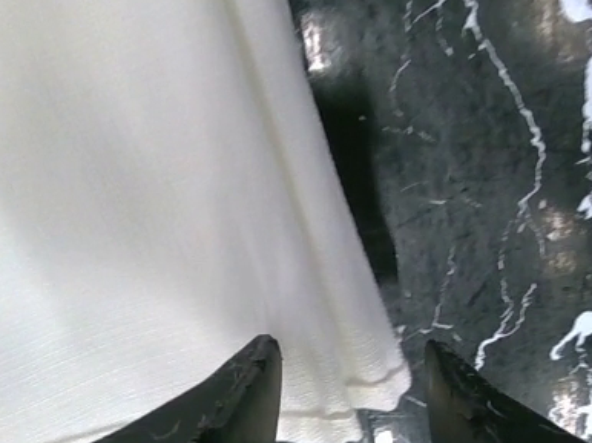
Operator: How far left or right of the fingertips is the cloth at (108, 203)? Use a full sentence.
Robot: The left/right displacement of the cloth at (108, 203) relative to the tool tip is 2.3 inches left.
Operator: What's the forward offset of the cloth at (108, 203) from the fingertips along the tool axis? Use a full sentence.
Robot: Counting only the direction the gripper points, the cloth at (108, 203) is ahead of the jaw tips by 0.9 inches.
